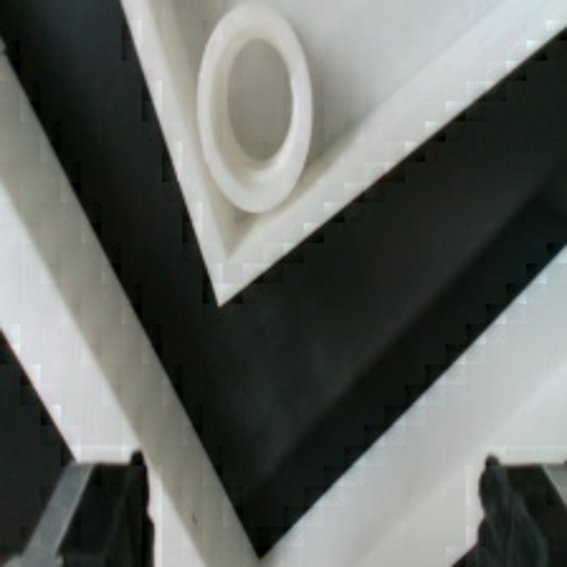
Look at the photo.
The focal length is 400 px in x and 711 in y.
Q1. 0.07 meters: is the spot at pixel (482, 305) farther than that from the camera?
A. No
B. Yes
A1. B

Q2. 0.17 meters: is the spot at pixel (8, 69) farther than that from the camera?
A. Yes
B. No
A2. B

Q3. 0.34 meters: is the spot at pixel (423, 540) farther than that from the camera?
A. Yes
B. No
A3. B

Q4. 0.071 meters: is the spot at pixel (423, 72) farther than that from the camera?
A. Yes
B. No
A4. A

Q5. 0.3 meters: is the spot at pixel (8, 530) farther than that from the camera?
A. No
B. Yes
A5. A

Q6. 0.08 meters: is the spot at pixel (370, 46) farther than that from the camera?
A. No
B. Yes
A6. B

